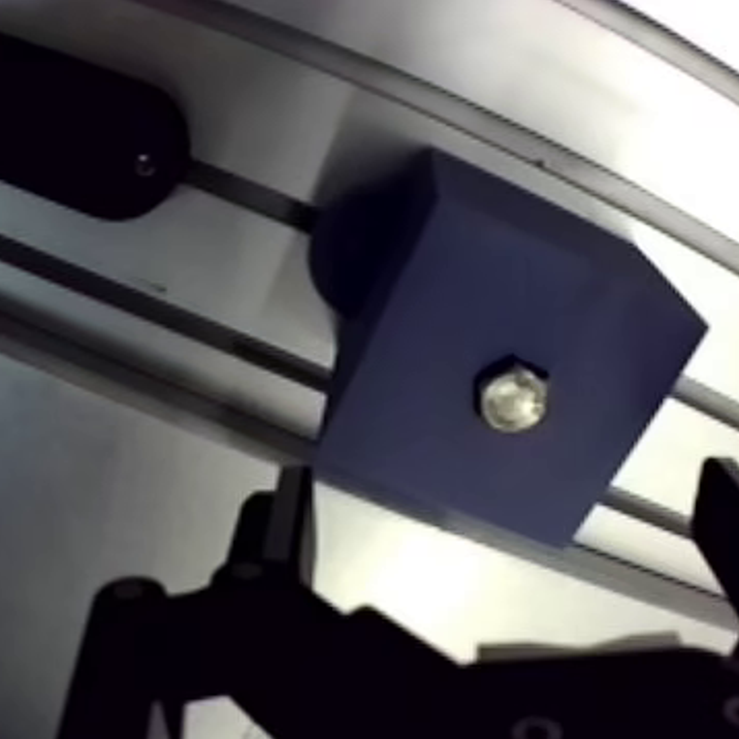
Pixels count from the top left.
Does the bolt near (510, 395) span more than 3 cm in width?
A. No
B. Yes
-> A.
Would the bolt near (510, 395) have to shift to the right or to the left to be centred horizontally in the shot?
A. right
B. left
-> B.
